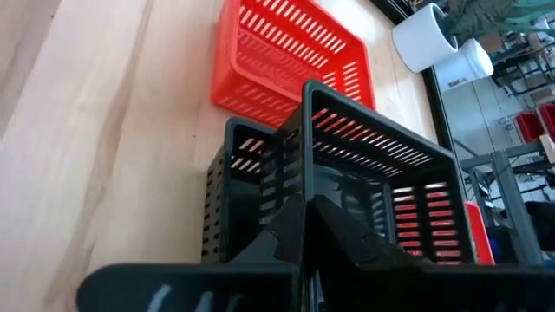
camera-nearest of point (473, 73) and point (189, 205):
point (189, 205)
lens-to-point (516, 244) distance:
194 centimetres
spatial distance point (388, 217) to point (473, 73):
316 centimetres
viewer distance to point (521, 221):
201 centimetres
